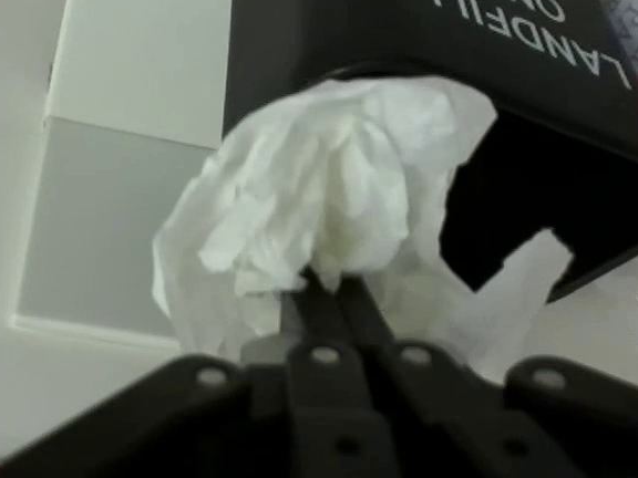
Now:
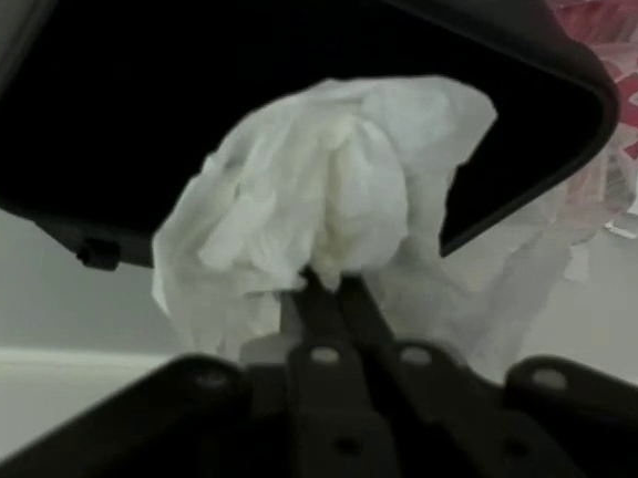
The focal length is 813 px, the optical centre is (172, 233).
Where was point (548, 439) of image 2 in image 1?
on the gripper
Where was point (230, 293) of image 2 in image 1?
moved
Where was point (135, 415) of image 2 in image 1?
on the gripper
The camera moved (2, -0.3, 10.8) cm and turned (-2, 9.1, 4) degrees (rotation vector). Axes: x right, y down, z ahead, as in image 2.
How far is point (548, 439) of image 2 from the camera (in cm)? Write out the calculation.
In image 1: it moves with the camera, so can't triangulate
Estimated depth ≈ 9.9 cm
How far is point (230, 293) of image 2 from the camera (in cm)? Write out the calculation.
In image 1: it moved, so can't triangulate
Estimated depth ≈ 16.2 cm
